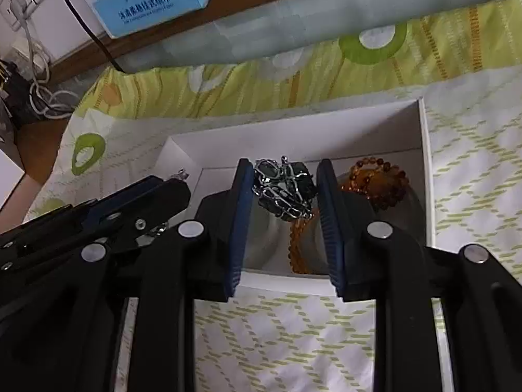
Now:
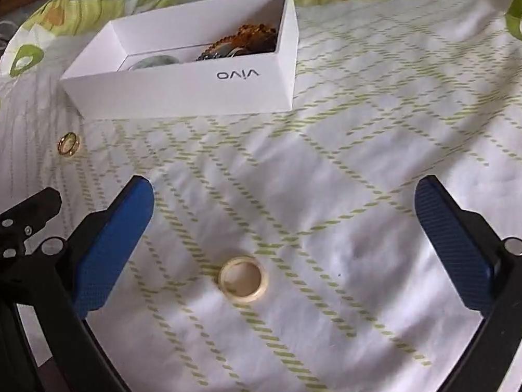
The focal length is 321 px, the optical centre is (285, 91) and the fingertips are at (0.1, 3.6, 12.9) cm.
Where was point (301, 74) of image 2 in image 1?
[444, 229]
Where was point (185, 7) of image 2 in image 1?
[269, 125]
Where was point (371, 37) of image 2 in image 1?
out of view
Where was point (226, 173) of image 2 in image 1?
[354, 383]
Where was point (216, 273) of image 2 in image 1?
out of view
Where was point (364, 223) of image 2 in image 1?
out of view
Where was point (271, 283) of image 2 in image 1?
out of view
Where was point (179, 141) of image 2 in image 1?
[290, 334]
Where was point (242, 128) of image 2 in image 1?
[369, 321]
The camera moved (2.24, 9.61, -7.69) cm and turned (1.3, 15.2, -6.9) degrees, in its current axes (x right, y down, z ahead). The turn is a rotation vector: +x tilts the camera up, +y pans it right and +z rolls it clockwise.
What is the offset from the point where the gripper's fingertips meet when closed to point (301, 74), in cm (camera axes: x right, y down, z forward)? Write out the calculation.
Match in image 1: (444, 229)
Lens distortion: too large to triangulate
Depth by eye ~ 23.5 cm
Right of the camera = (x - centre x) * depth / focal length = (301 - 285) * 23.5 / 321 = 1.2 cm
Down from the camera = (y - centre y) * depth / focal length = (74 - 91) * 23.5 / 321 = -1.2 cm
From the fingertips = (right, down, depth) - fingertips = (1.2, -1.2, 23.5) - (0.1, 3.6, 12.9) = (1.1, -4.8, 10.6) cm
If I closed now, would that point be between the fingertips? no
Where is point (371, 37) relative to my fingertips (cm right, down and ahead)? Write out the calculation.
Match in image 1: out of view, so can't triangulate
Depth by eye ~ 25.8 cm
Right of the camera ~ 7.2 cm
Down from the camera ~ -4.5 cm
From the fingertips = (right, down, depth) - fingertips = (7.2, -4.5, 25.8) - (0.1, 3.6, 12.9) = (7.1, -8.1, 12.9) cm
If I closed now, would that point be between the fingertips? no
